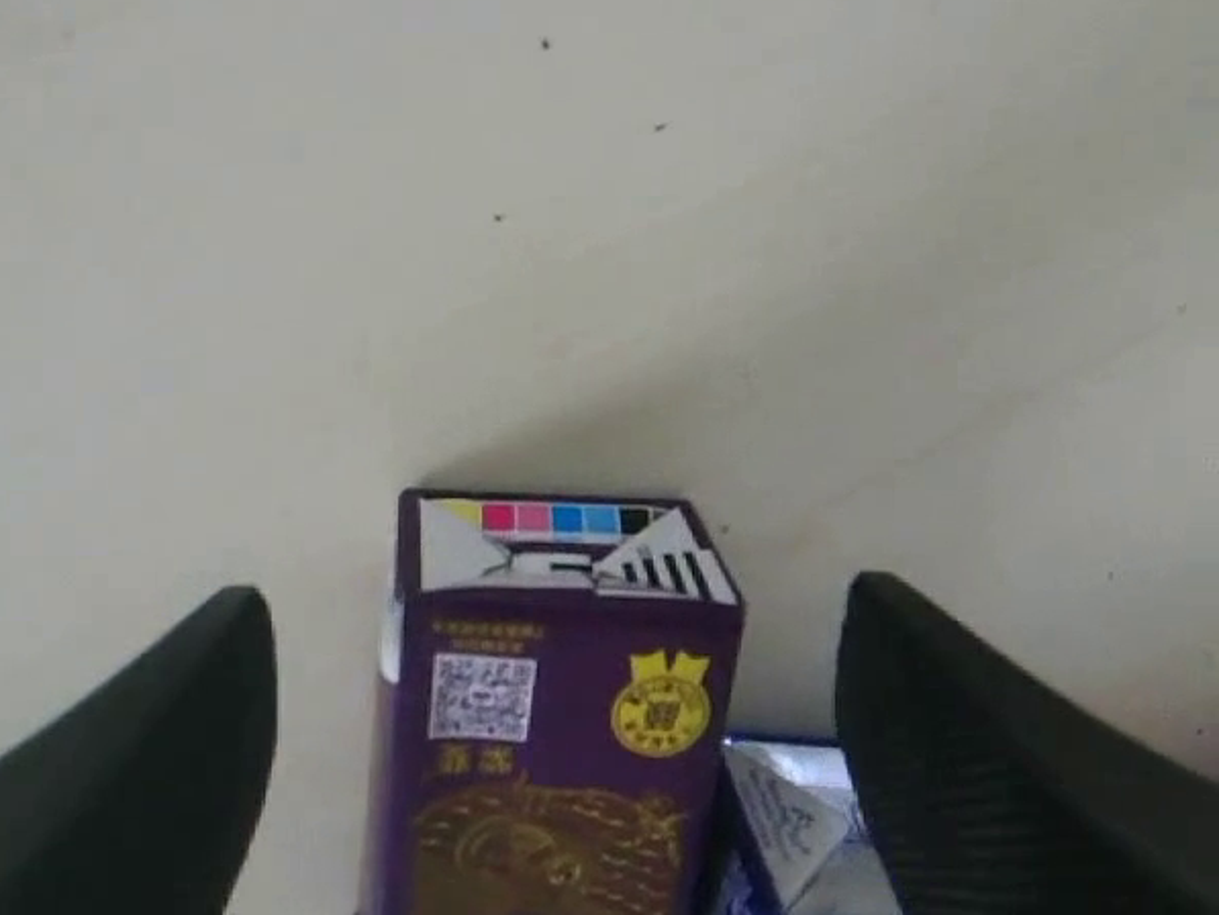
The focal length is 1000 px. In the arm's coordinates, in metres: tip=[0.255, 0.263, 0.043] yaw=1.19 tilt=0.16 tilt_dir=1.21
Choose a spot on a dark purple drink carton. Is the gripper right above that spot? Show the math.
Dark purple drink carton: at (556, 734)
Spot straight below the gripper: (534, 564)
Gap right in the picture ~ 0.003 m
Gap up in the picture ~ -0.023 m
Picture right, in the arm's axes = (cos(yaw), sin(yaw)) = (cos(1.19), sin(1.19)) = (0.372, 0.928)
Picture up, in the arm's axes = (-sin(yaw), cos(yaw)) = (-0.928, 0.372)
Move = gap right * picture right + gap up * picture up = 0.003 * (0.372, 0.928) + (-0.023) * (-0.928, 0.372) = (0.022, -0.006) m
New position = tip + move = (0.255, 0.263) + (0.022, -0.006) = (0.277, 0.257) m
Length of the move = sqrt(0.022**2 + (-0.006)**2) = 0.023 m
Lined up (within 0.02 m)? 0.023 >= 0.02, so no
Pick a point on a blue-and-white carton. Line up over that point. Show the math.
Blue-and-white carton: at (791, 834)
Spot straight below the gripper: (534, 564)
Gap right in the picture ~ 0.041 m
Gap up in the picture ~ -0.048 m
Picture right, in the arm's axes = (cos(yaw), sin(yaw)) = (cos(1.19), sin(1.19)) = (0.372, 0.928)
Picture up, in the arm's axes = (-sin(yaw), cos(yaw)) = (-0.928, 0.372)
Move = gap right * picture right + gap up * picture up = 0.041 * (0.372, 0.928) + (-0.048) * (-0.928, 0.372) = (0.060, 0.020) m
New position = tip + move = (0.255, 0.263) + (0.060, 0.020) = (0.315, 0.283) m
Length of the move = sqrt(0.060**2 + 0.020**2) = 0.063 m
Lined up before the move (within 0.02 m)? 0.063 >= 0.02, so no
